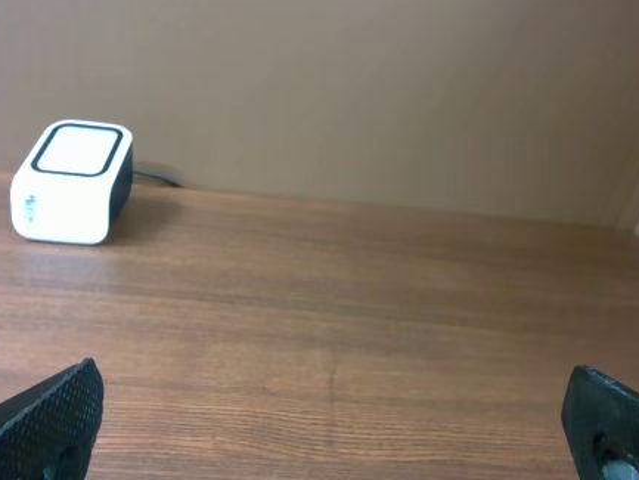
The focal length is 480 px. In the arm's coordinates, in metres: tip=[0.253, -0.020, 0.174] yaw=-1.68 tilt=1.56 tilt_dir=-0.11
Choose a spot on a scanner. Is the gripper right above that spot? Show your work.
Scanner: pixel (73, 183)
Spot straight below the gripper: below the image
Gap right in the image ≈ -0.233 m
Gap up in the image ≈ 0.349 m
Image right, in the arm's axes = (cos(yaw), sin(yaw)) = (cos(-1.68), sin(-1.68)) = (-0.109, -0.994)
Image up, in the arm's axes = (-sin(yaw), cos(yaw)) = (0.994, -0.109)
Move = gap right × image right + gap up × image up = -0.233 × (-0.109, -0.994) + 0.349 × (0.994, -0.109) = (0.372, 0.194) m
New position = tip + move = (0.253, -0.020) + (0.372, 0.194) = (0.625, 0.174) m
Length of the move = √(0.372² + 0.194²) = 0.420 m
Lined up (within 0.02 m)? 0.420 ≥ 0.02, so no
